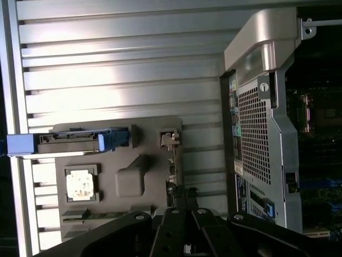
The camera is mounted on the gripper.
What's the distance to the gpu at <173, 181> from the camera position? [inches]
approx. 11.4 in
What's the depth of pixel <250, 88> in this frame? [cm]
approx. 26.7 cm
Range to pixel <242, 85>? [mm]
approx. 294 mm
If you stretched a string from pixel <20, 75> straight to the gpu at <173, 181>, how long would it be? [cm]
approx. 32.1 cm
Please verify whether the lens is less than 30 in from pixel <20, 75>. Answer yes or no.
yes
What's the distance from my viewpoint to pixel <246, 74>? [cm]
approx. 28.0 cm
